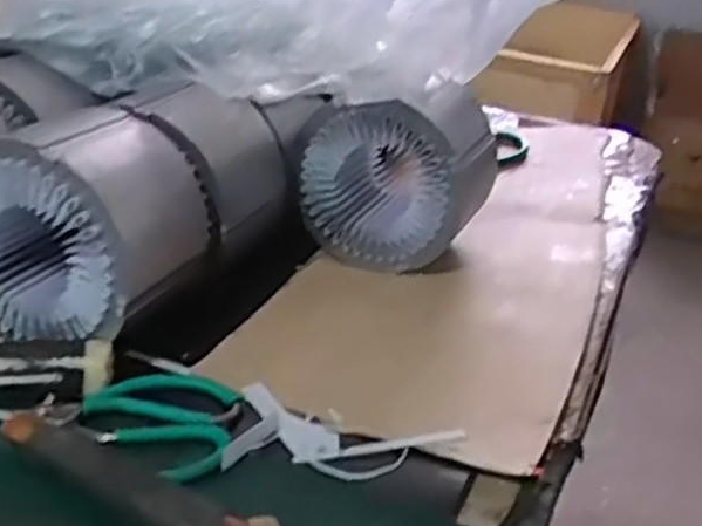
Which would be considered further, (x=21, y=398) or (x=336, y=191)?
(x=336, y=191)

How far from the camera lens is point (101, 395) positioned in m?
0.581

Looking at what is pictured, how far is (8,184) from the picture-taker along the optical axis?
0.590m

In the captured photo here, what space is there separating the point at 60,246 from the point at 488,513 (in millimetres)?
324

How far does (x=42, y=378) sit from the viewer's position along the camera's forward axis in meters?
0.576

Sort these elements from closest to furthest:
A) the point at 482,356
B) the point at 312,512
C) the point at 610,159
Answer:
the point at 312,512 < the point at 482,356 < the point at 610,159

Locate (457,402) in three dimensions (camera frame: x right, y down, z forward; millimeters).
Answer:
(76, 99, 634)

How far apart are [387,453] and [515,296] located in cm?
23.8

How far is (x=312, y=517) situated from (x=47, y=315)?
9.98 inches

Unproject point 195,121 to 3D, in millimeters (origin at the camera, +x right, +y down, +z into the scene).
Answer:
(-133, -121, 769)

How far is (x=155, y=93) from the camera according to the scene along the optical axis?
76.5 centimetres

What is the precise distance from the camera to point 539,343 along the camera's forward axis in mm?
674

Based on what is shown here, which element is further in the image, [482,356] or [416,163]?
[416,163]

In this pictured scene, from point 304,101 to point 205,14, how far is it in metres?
0.156

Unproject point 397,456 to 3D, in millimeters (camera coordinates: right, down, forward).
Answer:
(29, 120, 552)

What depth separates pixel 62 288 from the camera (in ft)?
1.997

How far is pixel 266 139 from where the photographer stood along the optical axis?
30.27 inches

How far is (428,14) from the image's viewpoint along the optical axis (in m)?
0.715

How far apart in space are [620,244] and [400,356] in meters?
0.316

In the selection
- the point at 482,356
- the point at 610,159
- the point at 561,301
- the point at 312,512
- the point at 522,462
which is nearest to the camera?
the point at 312,512

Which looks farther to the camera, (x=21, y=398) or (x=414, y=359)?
(x=414, y=359)

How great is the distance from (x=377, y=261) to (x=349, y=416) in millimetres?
172

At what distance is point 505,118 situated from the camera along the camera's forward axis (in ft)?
3.984
